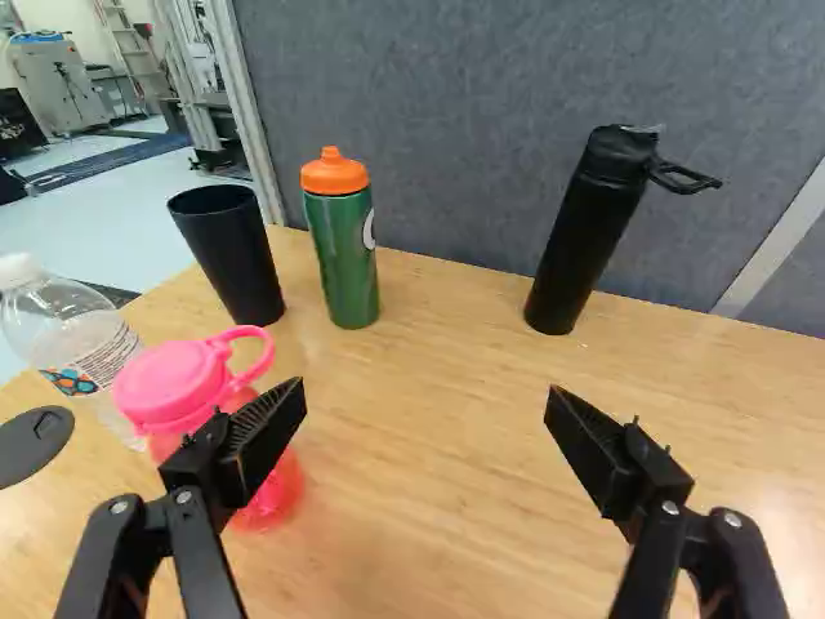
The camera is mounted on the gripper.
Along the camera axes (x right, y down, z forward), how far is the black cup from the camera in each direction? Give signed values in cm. [-21.5, -10.7, 32.2]
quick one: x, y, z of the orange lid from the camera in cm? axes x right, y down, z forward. [-9.1, -14.8, 30.9]
